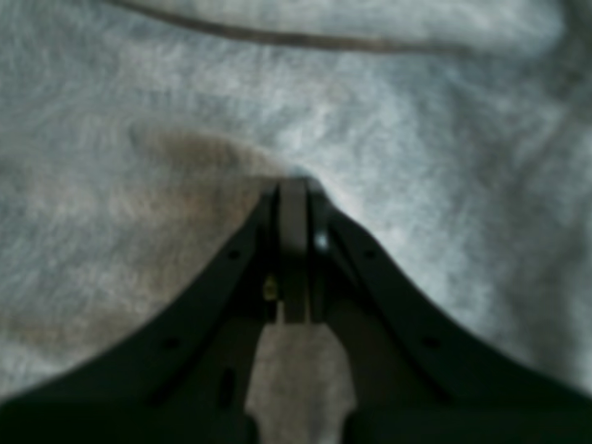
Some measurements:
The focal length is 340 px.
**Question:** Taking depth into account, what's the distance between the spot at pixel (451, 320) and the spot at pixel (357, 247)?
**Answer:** 1.2 inches

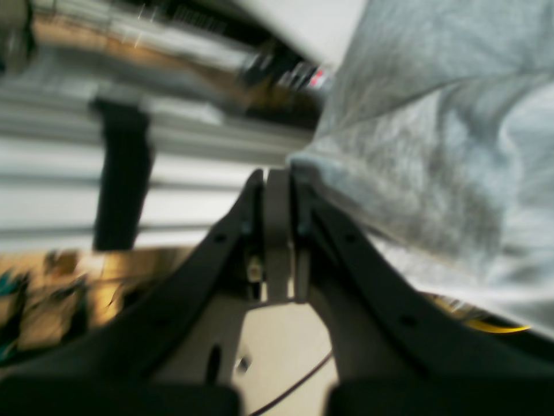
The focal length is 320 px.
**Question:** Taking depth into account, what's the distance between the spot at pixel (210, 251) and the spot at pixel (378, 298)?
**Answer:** 1.6 inches

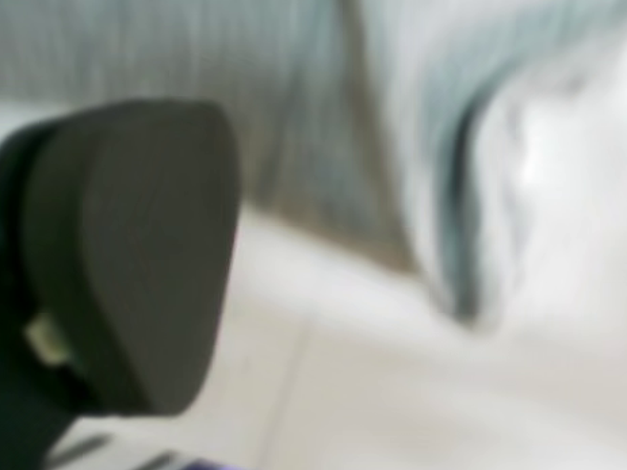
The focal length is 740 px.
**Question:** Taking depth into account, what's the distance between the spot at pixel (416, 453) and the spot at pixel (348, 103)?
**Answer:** 3.9 inches

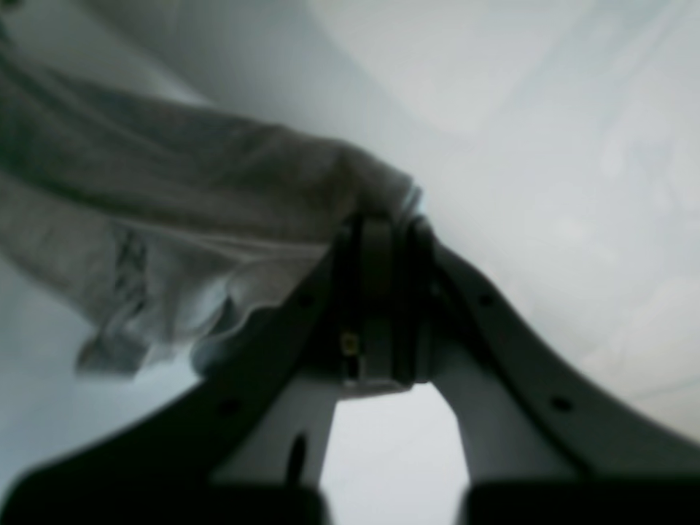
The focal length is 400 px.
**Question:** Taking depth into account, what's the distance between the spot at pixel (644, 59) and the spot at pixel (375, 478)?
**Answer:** 21.9 inches

